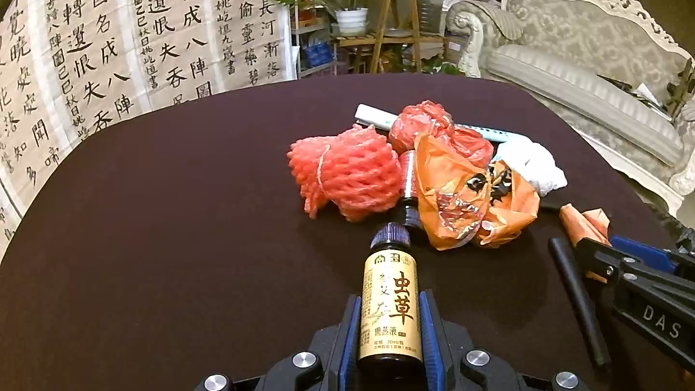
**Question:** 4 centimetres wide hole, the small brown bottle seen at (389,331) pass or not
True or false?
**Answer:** true

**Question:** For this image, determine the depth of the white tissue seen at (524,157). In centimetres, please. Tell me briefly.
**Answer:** It's about 19.2 centimetres away.

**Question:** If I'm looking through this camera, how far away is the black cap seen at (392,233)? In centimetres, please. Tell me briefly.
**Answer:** It's about 13.6 centimetres away.

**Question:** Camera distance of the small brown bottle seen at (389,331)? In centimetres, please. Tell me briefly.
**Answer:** Its depth is about 10.0 centimetres.

